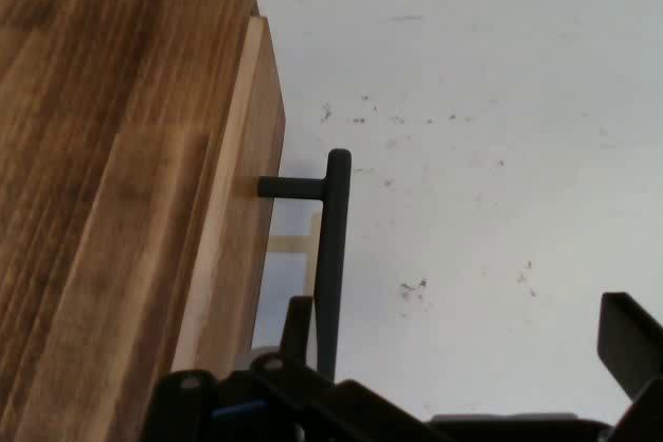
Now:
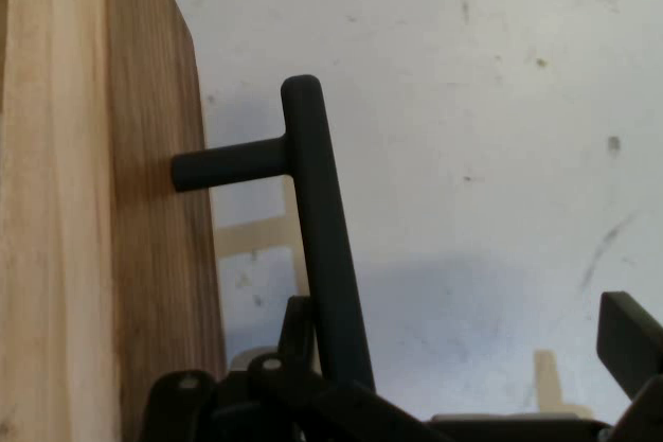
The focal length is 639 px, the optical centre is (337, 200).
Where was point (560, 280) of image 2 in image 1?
out of view
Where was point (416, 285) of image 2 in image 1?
[643, 303]
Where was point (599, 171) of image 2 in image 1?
out of view
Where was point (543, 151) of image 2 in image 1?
out of view
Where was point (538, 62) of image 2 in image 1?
out of view
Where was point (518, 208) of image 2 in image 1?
out of view
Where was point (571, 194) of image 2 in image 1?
out of view
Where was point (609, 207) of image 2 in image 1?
out of view
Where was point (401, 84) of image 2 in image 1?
[638, 178]
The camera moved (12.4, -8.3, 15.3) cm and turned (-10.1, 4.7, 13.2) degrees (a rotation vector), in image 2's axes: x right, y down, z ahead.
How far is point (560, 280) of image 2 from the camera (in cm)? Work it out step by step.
In image 1: out of view, so can't triangulate
Estimated depth ~ 25.6 cm
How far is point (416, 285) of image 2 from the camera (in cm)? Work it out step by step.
In image 1: (643, 303)
Lens distortion: small
Corrected for the turn = (643, 303) rotated by (10.1, -4.7, -13.2) degrees = (582, 125)
Shift in x = 582 - 416 = 166 px
Pixels from centre = 582 - 337 = 245 px
Depth = (focal length * move right - pixels from centre * move ahead) / shift = (639 * 12.4 - 245 * 15.3) / 166 = (7923.6 - 3748.5) / 166 = 4175.1 / 166 = 25.2 cm
